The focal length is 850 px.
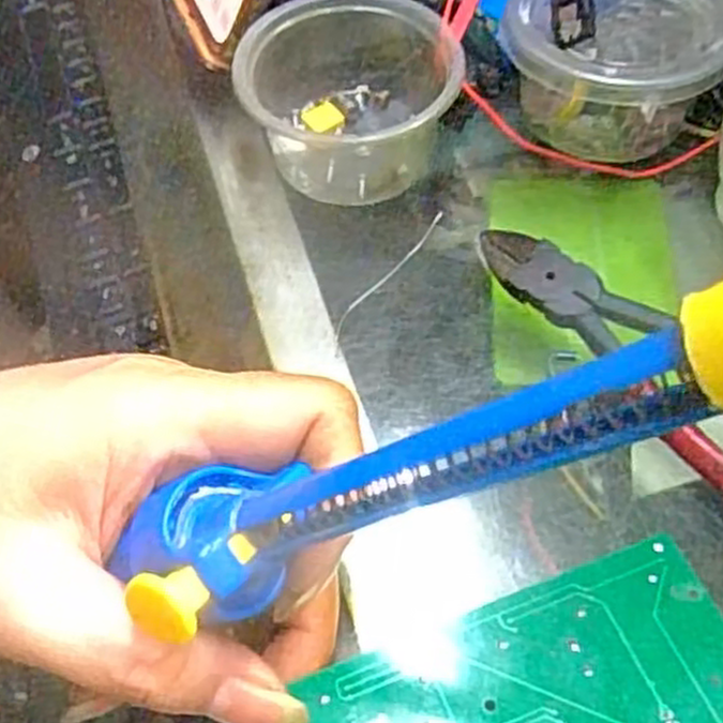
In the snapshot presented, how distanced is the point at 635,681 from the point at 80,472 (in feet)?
0.460

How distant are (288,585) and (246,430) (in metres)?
0.036

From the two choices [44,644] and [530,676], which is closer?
[44,644]

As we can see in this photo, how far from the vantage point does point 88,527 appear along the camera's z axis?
187mm

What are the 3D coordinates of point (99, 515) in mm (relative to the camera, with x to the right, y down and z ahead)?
(-59, 35, 188)

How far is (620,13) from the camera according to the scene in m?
0.303

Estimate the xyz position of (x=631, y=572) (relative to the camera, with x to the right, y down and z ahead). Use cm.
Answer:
(7.0, 5.5, 21.7)

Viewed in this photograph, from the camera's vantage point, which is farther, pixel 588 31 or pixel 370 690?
pixel 588 31

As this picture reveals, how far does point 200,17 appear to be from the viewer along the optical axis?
13.34 inches

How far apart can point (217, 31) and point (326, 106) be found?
0.050 metres

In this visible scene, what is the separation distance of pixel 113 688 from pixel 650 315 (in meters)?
0.184

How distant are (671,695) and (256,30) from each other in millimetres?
251

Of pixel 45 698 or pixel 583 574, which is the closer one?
pixel 583 574

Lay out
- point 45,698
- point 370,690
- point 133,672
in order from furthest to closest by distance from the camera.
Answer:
point 45,698
point 370,690
point 133,672

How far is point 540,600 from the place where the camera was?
0.213m

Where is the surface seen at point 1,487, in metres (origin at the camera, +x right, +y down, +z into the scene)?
(-0.079, 0.028, 0.183)

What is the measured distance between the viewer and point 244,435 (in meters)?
0.190

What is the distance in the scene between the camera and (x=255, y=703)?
7.34 inches

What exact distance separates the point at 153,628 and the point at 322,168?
0.644 feet

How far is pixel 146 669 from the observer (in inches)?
7.05

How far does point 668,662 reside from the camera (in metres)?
0.206

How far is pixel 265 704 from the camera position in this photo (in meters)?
0.187

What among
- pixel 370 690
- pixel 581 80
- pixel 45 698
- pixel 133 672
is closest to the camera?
pixel 133 672
